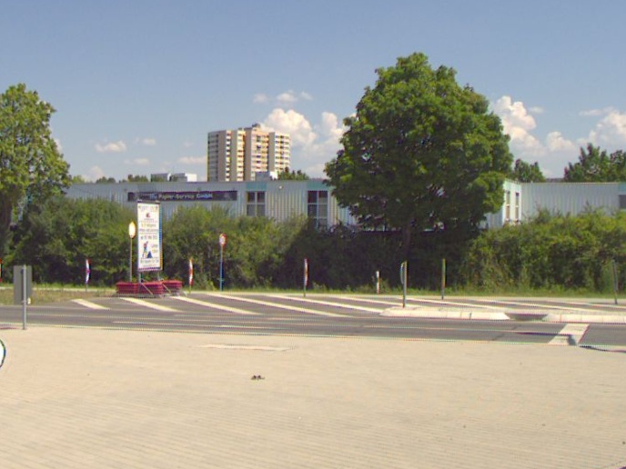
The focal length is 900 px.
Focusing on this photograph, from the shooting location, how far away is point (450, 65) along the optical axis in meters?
46.8

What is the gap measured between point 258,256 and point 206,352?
36607mm

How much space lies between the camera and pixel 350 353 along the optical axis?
41.3 ft

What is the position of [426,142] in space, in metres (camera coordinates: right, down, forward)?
(5.25, -4.26, 44.77)

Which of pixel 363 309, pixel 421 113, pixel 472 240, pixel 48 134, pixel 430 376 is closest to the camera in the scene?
pixel 430 376

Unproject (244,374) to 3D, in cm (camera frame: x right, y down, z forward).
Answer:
(-77, 148, 989)

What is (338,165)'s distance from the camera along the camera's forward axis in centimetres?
4702

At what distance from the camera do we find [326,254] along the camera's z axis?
4838 centimetres

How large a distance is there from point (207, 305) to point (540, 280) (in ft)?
69.5

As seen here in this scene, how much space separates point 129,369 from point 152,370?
1.14 feet

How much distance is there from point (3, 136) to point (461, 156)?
2908 cm

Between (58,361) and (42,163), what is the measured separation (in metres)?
48.1

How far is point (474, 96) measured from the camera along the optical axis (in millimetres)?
45485

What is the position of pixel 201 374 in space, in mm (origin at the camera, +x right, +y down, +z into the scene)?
(-1226, 1487, 9866)

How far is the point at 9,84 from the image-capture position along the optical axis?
5559 centimetres

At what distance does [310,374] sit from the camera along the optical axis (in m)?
10.1

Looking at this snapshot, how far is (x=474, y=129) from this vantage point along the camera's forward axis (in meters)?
44.4

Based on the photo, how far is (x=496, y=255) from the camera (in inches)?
1848

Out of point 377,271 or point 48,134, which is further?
point 48,134

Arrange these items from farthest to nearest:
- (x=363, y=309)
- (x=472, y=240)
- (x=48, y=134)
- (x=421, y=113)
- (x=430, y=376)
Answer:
(x=48, y=134), (x=472, y=240), (x=421, y=113), (x=363, y=309), (x=430, y=376)

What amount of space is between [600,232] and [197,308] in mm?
23489

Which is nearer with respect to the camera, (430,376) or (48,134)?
(430,376)
